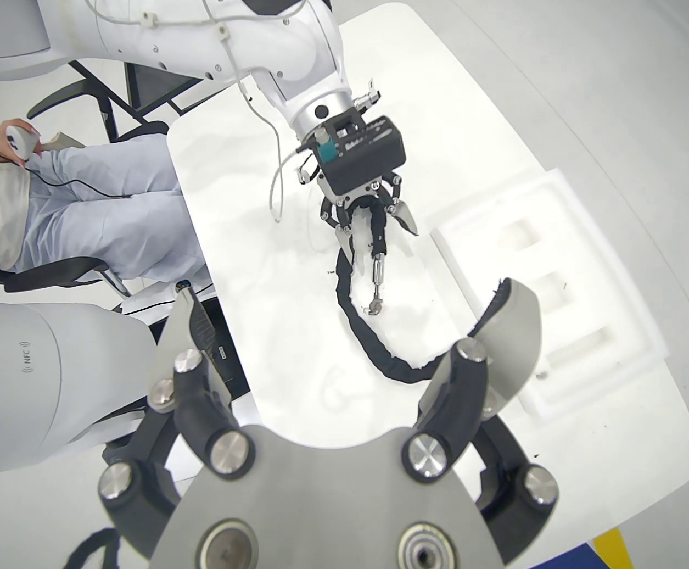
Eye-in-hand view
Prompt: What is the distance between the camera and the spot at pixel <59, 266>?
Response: ~53.3 cm

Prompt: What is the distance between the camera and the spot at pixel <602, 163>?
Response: ~96.9 cm

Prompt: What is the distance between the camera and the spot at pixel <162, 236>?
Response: ~62.4 cm

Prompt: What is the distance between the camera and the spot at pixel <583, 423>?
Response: ~36.3 cm

